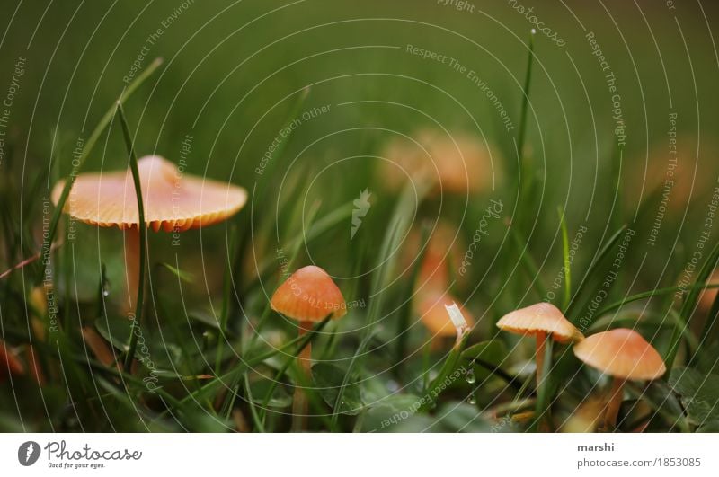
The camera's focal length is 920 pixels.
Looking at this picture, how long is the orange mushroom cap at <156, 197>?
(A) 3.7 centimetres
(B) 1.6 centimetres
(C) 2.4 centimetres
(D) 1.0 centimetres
(A) 3.7 centimetres
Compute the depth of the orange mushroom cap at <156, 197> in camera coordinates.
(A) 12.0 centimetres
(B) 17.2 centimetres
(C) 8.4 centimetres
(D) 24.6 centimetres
(B) 17.2 centimetres
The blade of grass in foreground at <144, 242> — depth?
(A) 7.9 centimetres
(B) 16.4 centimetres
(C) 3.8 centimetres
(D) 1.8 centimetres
(B) 16.4 centimetres
